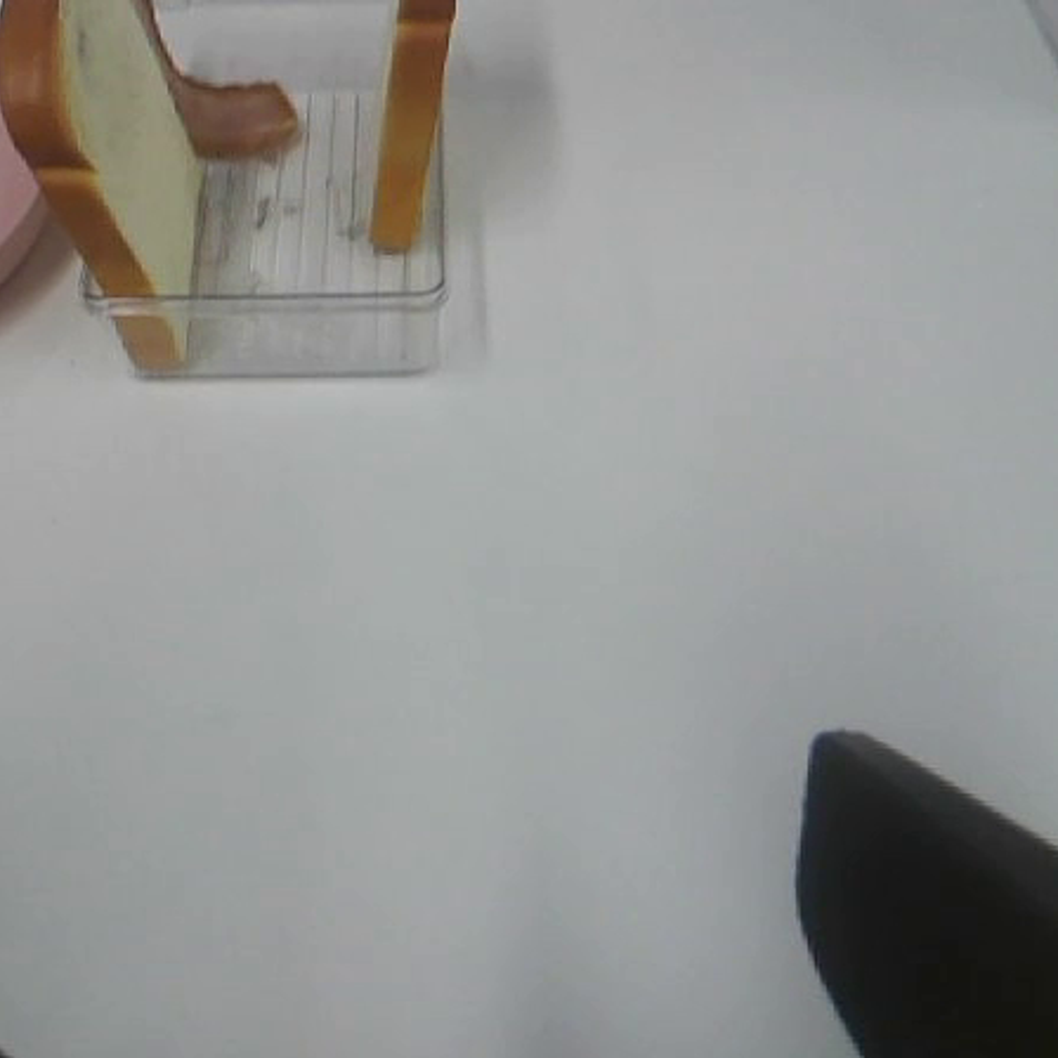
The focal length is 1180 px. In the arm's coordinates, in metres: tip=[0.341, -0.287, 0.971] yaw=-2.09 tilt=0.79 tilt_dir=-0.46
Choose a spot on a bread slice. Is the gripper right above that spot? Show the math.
Bread slice: at (412, 166)
Where the gripper would land: (399, 981)
Gap right in the picture: about 0.007 m
Gap up in the picture: about 0.288 m
Picture right, in the arm's axes = (cos(yaw), sin(yaw)) = (cos(-2.09), sin(-2.09)) = (-0.496, -0.868)
Picture up, in the arm's axes = (-sin(yaw), cos(yaw)) = (0.868, -0.496)
Move = gap right * picture right + gap up * picture up = 0.007 * (-0.496, -0.868) + 0.288 * (0.868, -0.496) = (0.247, -0.149) m
Goal = tip + move = (0.341, -0.287) + (0.247, -0.149) = (0.588, -0.436) m
Distance to move = sqrt(0.247^2 + (-0.149)^2) = 0.288 m
Lined up (within 0.02 m)? 0.288 >= 0.02, so no
